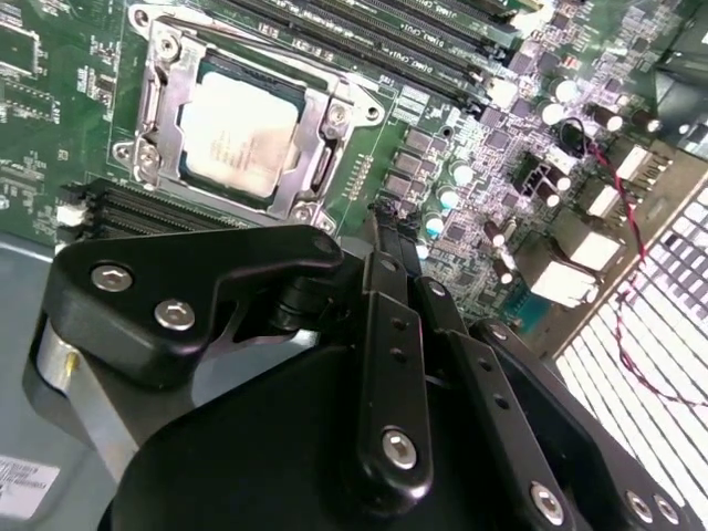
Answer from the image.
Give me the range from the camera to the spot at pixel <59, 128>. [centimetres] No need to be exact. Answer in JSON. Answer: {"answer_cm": 19}
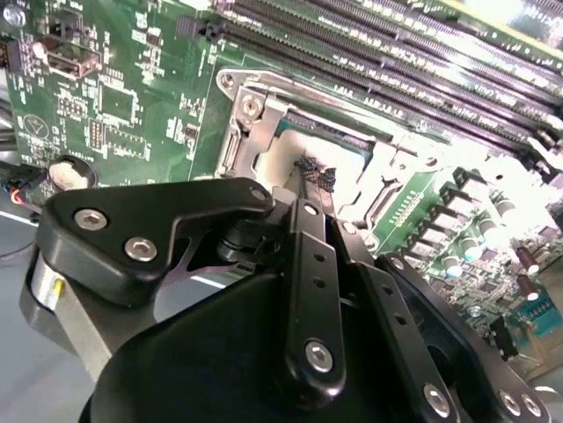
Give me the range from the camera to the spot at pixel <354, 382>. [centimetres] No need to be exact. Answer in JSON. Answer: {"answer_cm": 7}
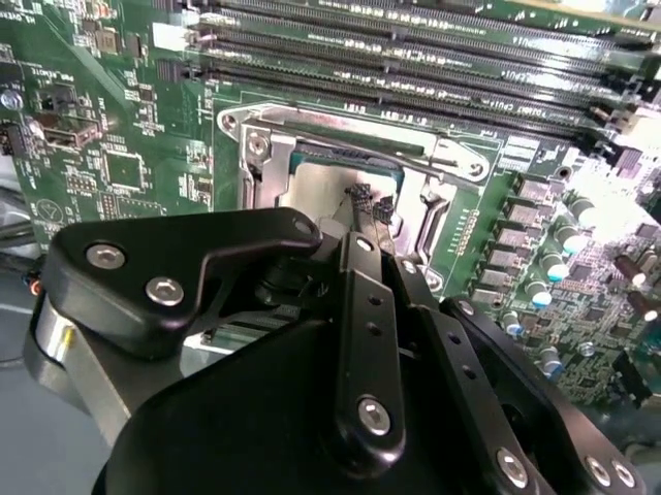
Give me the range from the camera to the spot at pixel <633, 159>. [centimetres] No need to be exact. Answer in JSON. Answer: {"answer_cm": 13}
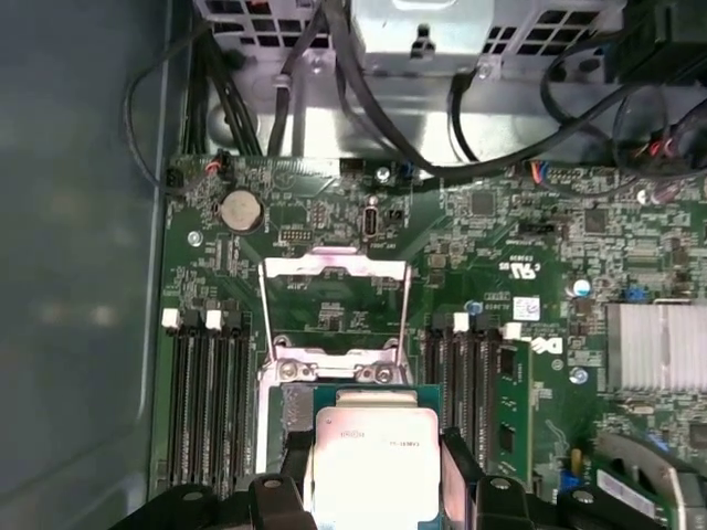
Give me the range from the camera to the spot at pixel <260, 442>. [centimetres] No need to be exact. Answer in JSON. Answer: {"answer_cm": 21}
